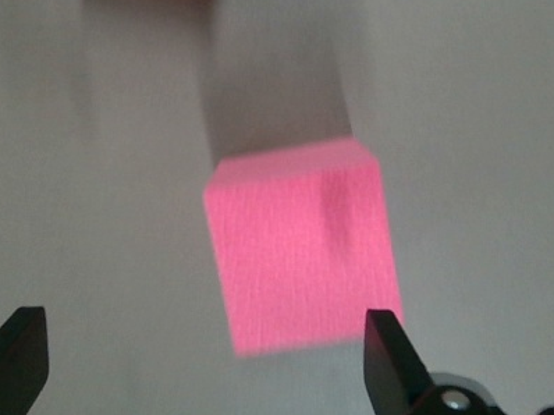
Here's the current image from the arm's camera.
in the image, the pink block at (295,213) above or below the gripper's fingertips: Above.
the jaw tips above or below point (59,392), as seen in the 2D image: Above.
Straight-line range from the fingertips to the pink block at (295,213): 5.0 cm.
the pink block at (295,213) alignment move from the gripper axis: 2.9 cm right, then 3.4 cm up.
